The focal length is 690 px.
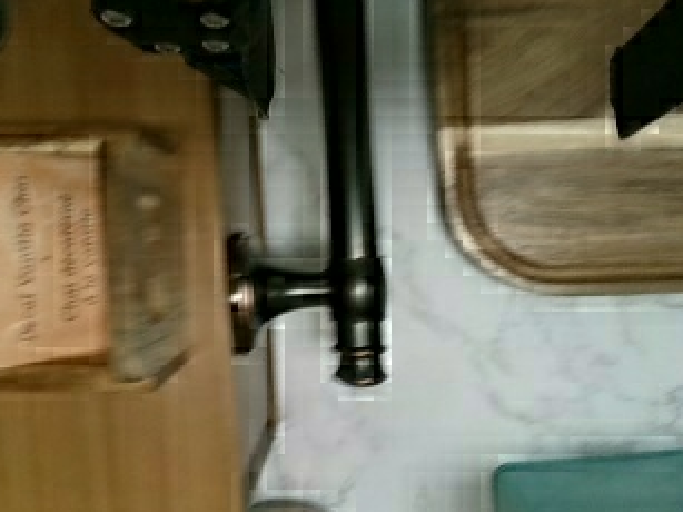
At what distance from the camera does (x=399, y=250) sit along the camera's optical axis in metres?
0.370

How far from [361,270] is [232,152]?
7.2cm

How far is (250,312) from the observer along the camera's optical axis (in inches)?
10.66

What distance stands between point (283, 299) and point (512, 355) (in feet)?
0.487

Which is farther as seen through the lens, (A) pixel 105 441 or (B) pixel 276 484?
(B) pixel 276 484

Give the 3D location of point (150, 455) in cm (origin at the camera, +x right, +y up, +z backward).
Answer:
(-7.1, -7.4, -25.1)

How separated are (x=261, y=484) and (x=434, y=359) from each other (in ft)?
0.391

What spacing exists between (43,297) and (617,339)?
290 millimetres

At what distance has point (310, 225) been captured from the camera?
1.212 feet

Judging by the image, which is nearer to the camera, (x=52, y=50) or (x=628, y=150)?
(x=52, y=50)

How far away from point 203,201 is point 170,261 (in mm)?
29

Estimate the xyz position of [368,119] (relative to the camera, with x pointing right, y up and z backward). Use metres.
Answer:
(0.011, 0.058, -0.290)

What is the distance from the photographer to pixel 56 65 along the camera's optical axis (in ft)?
0.791

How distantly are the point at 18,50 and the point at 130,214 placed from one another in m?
0.098

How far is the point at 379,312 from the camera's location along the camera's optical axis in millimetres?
291

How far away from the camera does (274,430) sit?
36.4 centimetres

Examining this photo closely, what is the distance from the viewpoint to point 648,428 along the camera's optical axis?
1.231ft

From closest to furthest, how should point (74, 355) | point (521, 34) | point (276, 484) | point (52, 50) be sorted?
point (74, 355) < point (52, 50) < point (521, 34) < point (276, 484)

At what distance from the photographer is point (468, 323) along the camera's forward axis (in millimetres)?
373

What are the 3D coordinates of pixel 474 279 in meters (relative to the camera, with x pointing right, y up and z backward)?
(0.071, -0.012, -0.370)

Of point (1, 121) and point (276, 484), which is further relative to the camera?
point (276, 484)

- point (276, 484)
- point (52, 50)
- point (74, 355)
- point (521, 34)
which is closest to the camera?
point (74, 355)

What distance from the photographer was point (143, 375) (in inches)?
7.50
